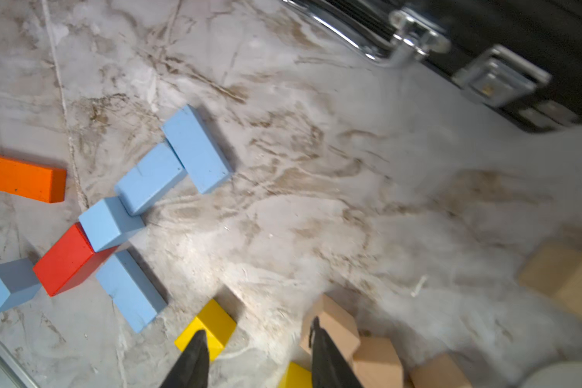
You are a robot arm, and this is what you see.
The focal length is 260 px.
(1) Which way across the photo must the small matte light-blue block at pixel 198,151 be dragged so that it reaches the cube at pixel 7,286? Answer right or left.
Solution: Left
(2) Moving the gripper left: does that take it away from the red block at pixel 69,261?
Solution: No
(3) Horizontal centring check: should the orange bar move left or right, with the camera held still?
Solution: Right
(4) Taking the red block at pixel 69,261 as the starting point, is the orange bar up or down in the frame?
Solution: Up
(5) If the cube at pixel 7,286 were slid to the orange bar, which way would it move in the image, down or up?
Solution: Up
